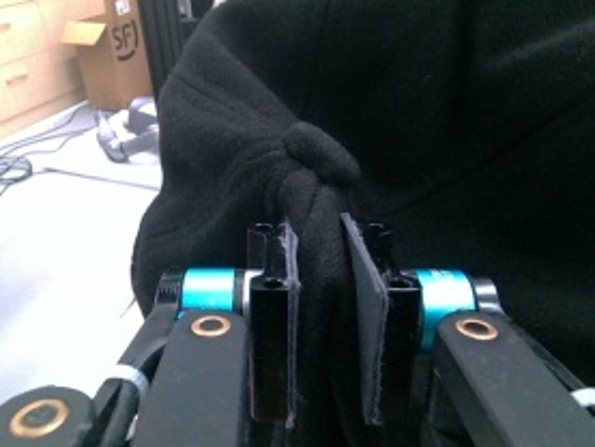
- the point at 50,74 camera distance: 2.7 m.
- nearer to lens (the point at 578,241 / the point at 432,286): The point at 432,286.
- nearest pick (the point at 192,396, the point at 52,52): The point at 192,396.
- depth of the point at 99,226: 1.8 m.
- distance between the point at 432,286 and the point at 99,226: 1.9 m.
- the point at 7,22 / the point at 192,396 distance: 3.0 m.
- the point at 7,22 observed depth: 2.4 m.
